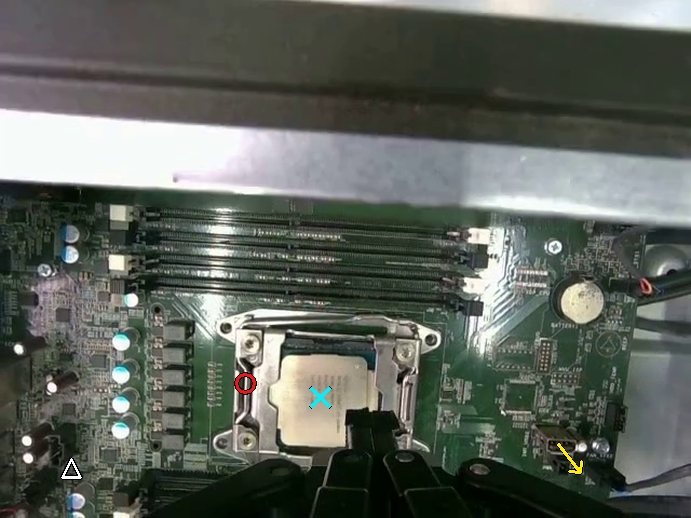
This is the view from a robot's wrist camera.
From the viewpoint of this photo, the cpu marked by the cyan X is 19.4 centimetres away.
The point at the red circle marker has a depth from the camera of 19.5 centimetres.
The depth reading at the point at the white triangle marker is 20.4 centimetres.
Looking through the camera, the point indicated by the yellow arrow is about 20.9 centimetres away.
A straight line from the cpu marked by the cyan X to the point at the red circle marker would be 3.5 centimetres long.
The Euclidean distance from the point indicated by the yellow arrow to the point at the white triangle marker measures 24.9 centimetres.
